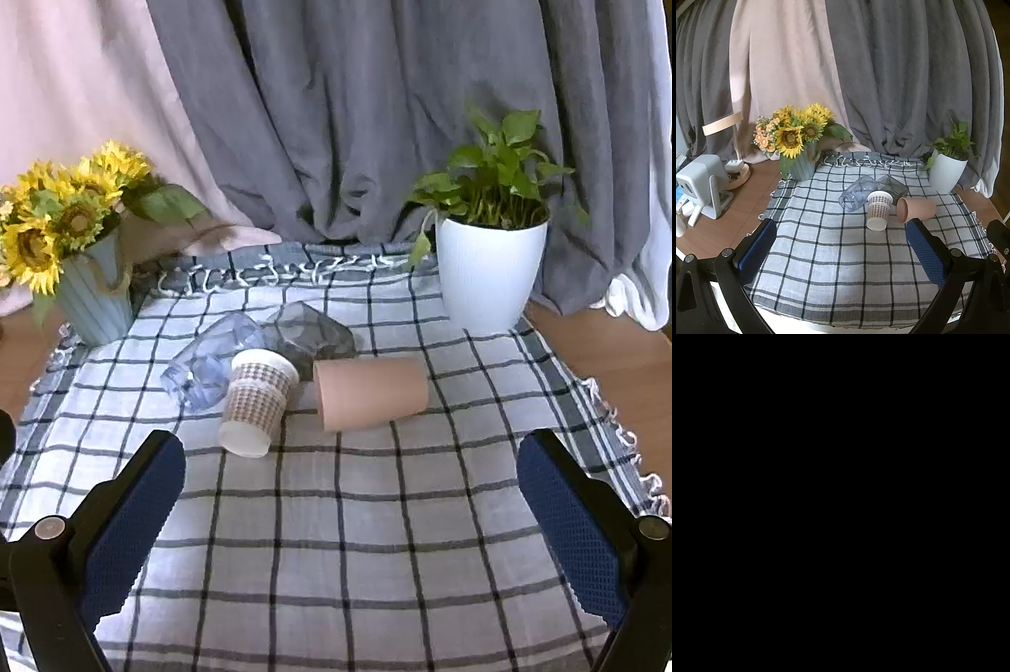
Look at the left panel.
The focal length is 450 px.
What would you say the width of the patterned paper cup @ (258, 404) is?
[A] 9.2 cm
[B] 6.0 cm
[B] 6.0 cm
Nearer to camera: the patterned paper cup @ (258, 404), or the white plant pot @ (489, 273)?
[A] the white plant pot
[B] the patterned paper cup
[B] the patterned paper cup
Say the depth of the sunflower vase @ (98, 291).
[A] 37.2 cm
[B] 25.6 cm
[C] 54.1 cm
[C] 54.1 cm
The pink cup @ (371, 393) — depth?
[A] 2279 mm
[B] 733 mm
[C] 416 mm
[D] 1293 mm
[C] 416 mm
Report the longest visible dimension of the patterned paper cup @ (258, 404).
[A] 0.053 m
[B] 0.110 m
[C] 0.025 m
[B] 0.110 m
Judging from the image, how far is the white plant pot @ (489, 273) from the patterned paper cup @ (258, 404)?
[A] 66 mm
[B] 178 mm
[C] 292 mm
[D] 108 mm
[C] 292 mm
